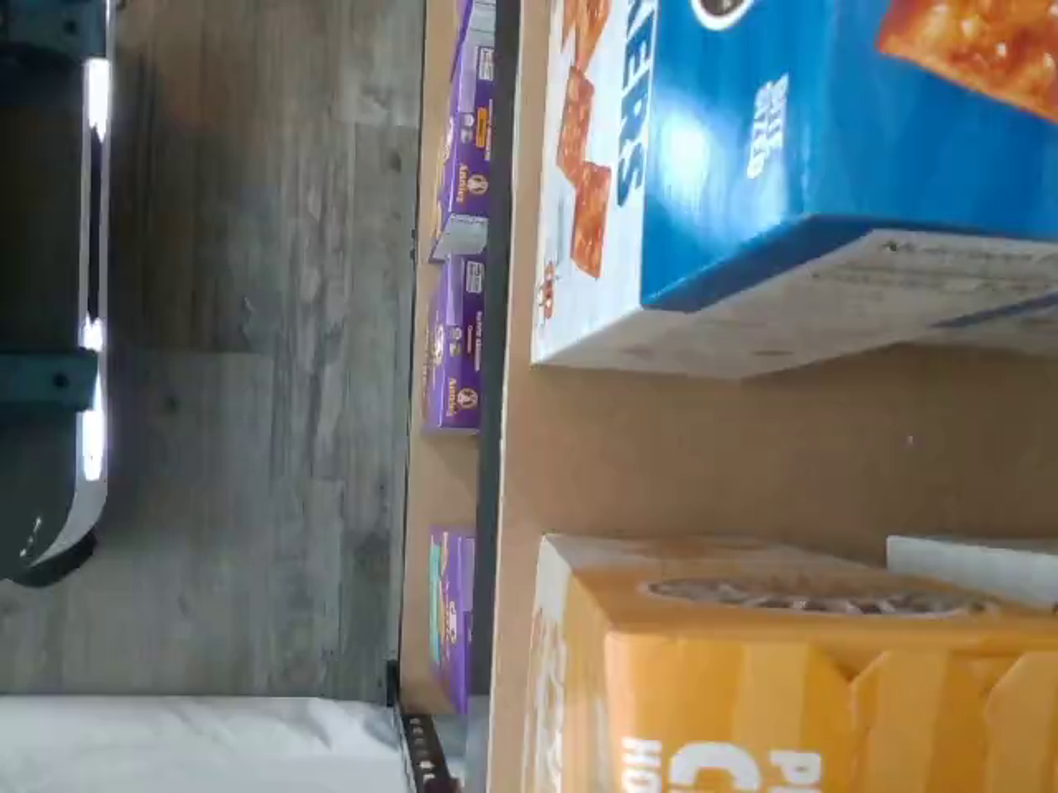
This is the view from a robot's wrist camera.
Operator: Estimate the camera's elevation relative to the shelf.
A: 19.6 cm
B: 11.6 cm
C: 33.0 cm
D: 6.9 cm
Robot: C: 33.0 cm
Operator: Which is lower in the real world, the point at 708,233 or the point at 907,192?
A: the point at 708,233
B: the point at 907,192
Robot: A: the point at 708,233
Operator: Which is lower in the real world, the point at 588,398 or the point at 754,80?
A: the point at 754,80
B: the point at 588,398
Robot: B: the point at 588,398
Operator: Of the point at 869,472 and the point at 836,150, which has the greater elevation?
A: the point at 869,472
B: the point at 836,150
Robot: B: the point at 836,150
